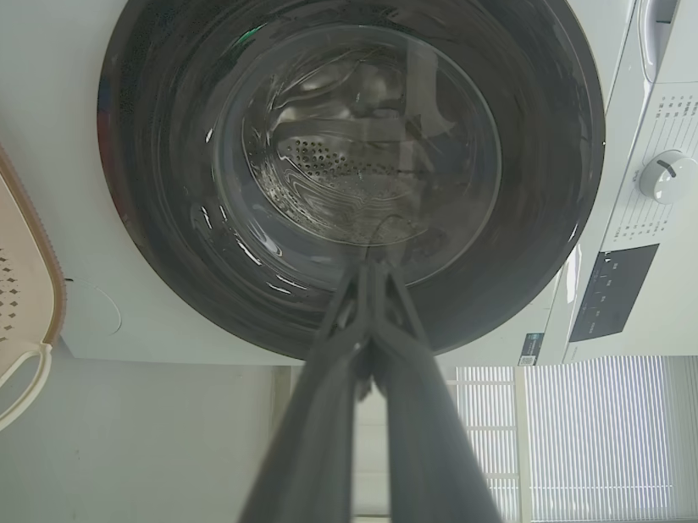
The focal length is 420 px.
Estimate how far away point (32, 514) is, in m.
0.571
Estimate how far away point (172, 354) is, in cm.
60.9
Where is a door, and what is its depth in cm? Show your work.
Location: (170, 206)
Opposite edges: (100, 155), (601, 155)
Apparent size = 601 - 100 = 501 px
True size ≈ 48.5 cm
Depth = focal length * true size / apparent size = 420 * 48.5 / 501 = 40.7 cm
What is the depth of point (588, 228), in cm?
47.9
